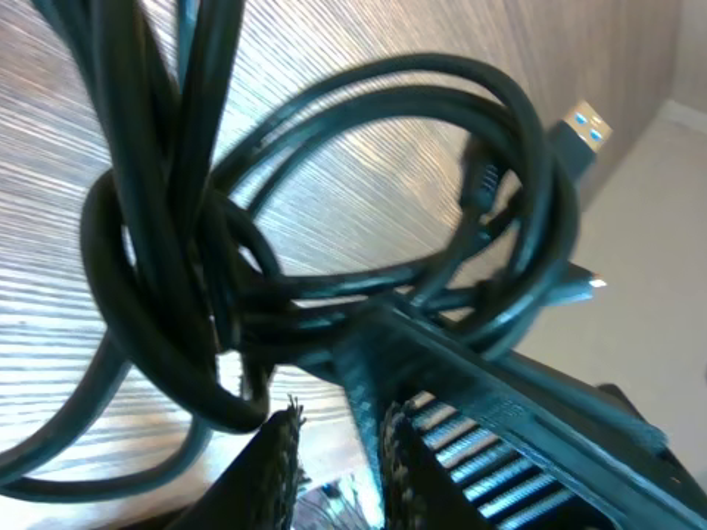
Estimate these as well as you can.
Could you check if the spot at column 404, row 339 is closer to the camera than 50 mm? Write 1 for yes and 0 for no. 0
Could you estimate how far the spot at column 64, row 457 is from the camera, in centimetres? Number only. 29
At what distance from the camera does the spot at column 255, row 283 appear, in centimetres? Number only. 12
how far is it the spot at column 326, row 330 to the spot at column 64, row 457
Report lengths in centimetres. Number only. 27
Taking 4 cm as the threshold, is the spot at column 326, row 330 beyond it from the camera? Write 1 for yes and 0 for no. 1
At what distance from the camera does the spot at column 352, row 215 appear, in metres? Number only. 0.36
